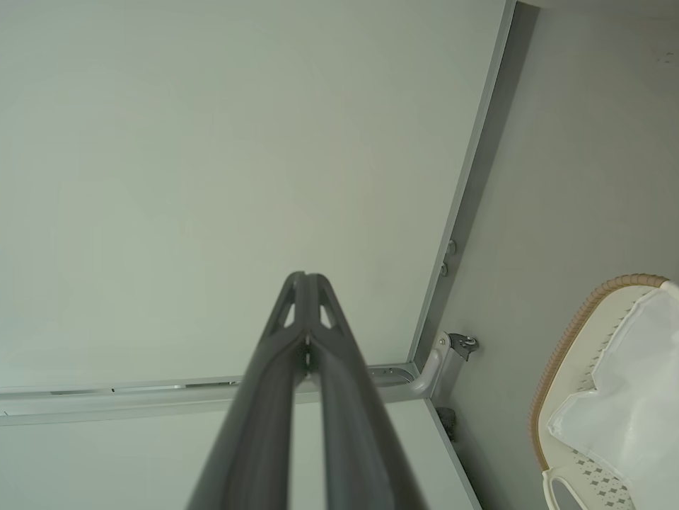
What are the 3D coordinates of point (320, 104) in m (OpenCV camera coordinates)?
(-0.034, -0.269, 0.623)

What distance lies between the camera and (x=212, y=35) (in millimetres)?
532

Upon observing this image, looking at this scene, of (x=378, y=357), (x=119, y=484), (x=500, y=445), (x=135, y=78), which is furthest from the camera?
(x=378, y=357)

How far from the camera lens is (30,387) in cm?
83.3

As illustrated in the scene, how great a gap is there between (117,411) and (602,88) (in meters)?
1.144

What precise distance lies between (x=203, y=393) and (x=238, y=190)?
21.53 inches

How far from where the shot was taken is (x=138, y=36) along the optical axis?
51.0 cm

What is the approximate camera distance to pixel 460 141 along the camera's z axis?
709 mm

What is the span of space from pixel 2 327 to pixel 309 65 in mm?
909

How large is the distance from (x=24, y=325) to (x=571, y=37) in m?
1.233

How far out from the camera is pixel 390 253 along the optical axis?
0.825 m

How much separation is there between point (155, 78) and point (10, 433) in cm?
85.4

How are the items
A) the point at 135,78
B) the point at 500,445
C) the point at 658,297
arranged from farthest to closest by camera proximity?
the point at 500,445 > the point at 135,78 > the point at 658,297

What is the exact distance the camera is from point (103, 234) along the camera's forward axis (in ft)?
2.169

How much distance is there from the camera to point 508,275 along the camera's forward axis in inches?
29.23

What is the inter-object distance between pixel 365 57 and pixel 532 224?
42.2 centimetres

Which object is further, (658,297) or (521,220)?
(521,220)

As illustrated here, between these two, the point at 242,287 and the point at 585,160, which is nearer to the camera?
the point at 585,160

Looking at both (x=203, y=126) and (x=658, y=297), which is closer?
(x=658, y=297)

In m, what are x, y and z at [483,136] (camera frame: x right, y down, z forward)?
(0.312, -0.259, 0.800)

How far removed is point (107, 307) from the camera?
0.752 m

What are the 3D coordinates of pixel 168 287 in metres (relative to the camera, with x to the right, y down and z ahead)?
(-0.391, 0.076, 0.758)

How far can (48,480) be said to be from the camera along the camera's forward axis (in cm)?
63.5
